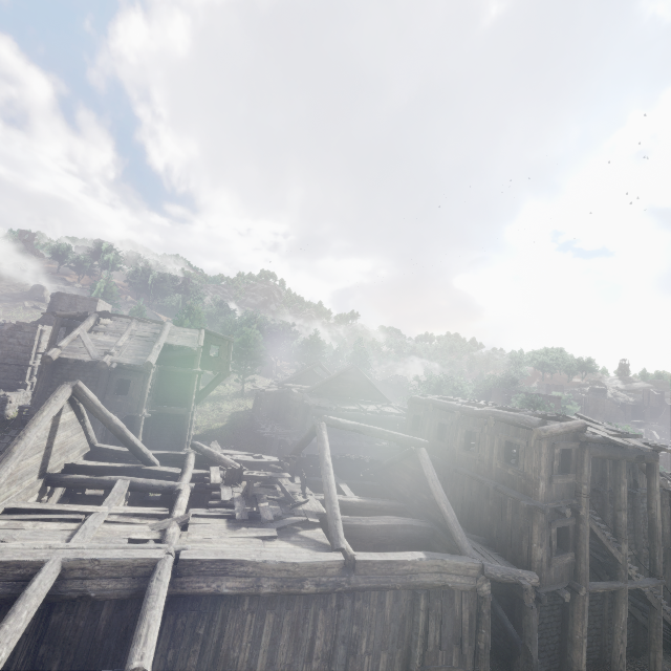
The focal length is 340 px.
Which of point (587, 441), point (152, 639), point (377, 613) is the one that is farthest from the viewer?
point (587, 441)

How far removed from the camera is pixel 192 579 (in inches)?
318

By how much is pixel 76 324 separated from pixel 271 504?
2282 cm

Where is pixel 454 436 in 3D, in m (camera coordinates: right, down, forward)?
(5.95, 5.06, 16.78)

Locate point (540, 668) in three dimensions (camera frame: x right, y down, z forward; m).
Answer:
(8.61, 13.98, 14.09)

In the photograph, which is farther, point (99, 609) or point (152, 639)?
point (99, 609)

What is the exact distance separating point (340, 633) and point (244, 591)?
2.93 m

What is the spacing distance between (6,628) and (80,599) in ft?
5.26

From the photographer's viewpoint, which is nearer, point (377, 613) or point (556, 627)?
point (377, 613)

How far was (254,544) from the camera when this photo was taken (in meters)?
9.51

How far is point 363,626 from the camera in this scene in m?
9.30

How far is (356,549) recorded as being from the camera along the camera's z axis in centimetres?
1877

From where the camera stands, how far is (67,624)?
7.27 m

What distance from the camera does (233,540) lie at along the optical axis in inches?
374

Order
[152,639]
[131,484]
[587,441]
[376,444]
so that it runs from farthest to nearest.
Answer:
[376,444], [587,441], [131,484], [152,639]

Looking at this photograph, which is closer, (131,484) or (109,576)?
(109,576)

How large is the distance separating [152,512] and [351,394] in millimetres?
20779

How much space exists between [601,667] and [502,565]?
33.2 feet

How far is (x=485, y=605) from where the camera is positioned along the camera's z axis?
411 inches

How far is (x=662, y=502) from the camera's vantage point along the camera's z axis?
58.7ft

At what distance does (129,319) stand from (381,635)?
23689 millimetres

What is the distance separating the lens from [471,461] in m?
15.5

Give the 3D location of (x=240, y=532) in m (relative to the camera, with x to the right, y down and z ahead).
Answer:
(-2.81, 5.82, 9.93)
